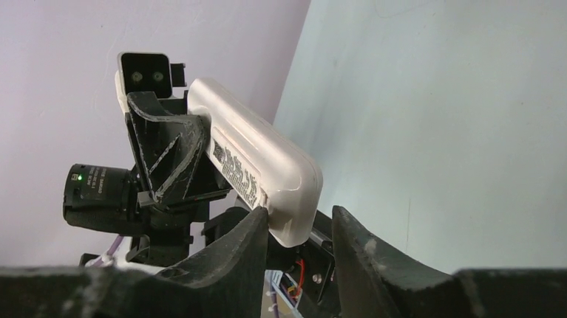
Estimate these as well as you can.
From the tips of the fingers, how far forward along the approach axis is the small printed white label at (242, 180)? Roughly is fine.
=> Around 2 centimetres to go.
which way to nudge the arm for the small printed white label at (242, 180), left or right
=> Easy: left.
